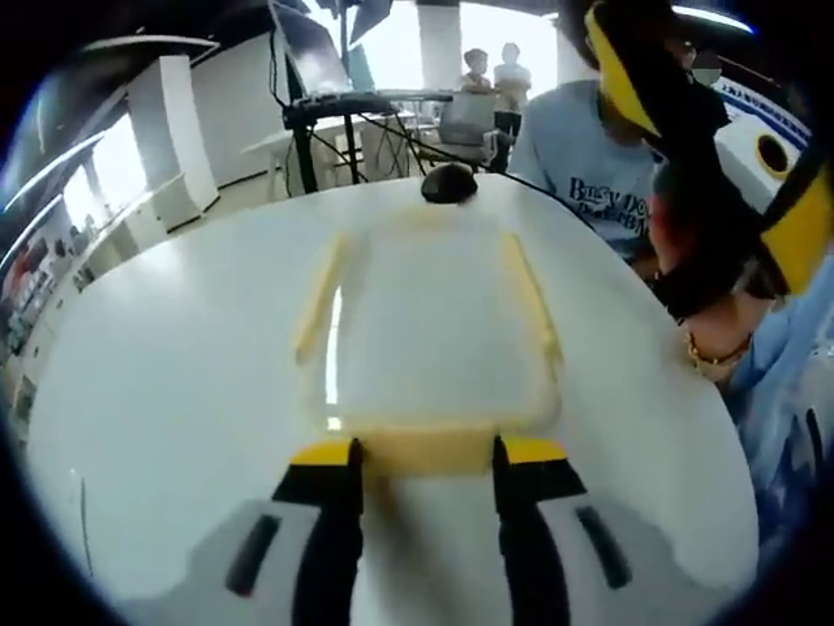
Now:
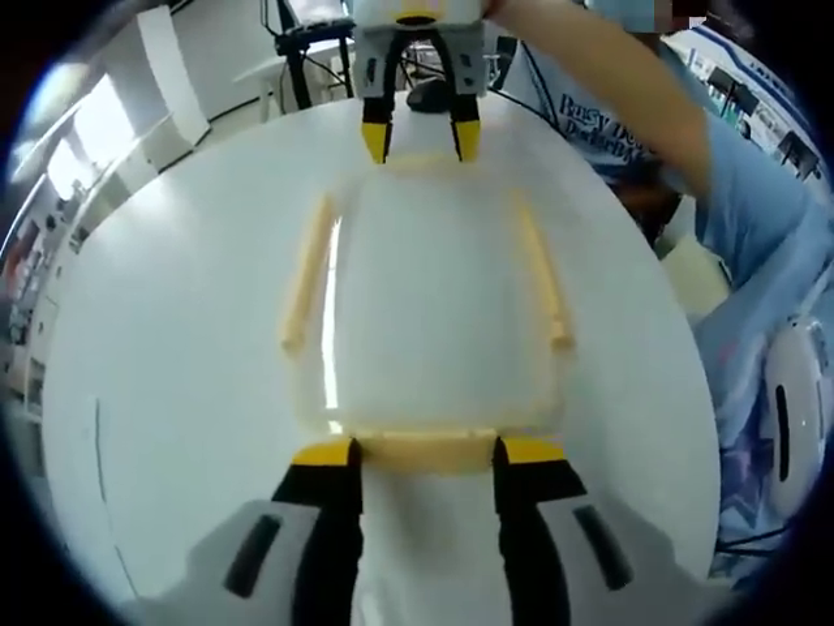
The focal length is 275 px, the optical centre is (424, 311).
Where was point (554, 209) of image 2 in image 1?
[598, 322]
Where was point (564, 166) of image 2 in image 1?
[597, 263]
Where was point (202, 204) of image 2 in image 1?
[197, 295]
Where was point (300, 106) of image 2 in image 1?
[305, 185]
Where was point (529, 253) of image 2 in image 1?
[582, 387]
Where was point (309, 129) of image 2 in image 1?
[315, 220]
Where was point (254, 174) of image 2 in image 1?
[254, 270]
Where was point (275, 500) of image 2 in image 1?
on the gripper
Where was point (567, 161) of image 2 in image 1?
[598, 255]
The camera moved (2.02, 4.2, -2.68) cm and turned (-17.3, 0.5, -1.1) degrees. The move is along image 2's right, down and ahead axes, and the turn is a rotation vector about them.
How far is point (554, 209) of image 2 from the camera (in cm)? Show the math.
Match in image 1: (598, 322)
Lens distortion: too large to triangulate
Depth ~ 19.4 cm
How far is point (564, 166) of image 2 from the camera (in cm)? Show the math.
Match in image 1: (597, 263)
Lens distortion: too large to triangulate
Depth ~ 22.6 cm
